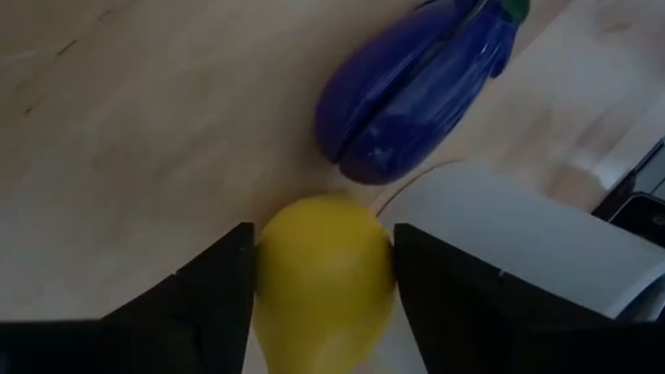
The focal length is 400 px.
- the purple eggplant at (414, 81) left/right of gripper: Right
